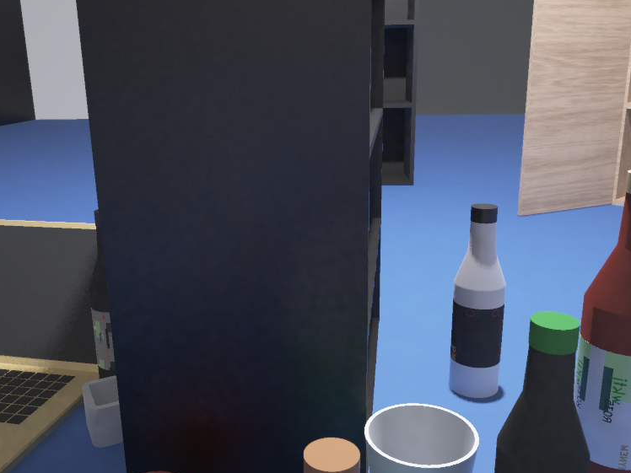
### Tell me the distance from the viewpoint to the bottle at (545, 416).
approx. 40.4 cm

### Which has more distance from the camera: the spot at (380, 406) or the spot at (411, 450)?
the spot at (380, 406)

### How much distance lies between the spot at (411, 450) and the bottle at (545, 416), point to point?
approx. 16.7 cm

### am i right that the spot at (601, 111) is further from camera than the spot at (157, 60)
yes

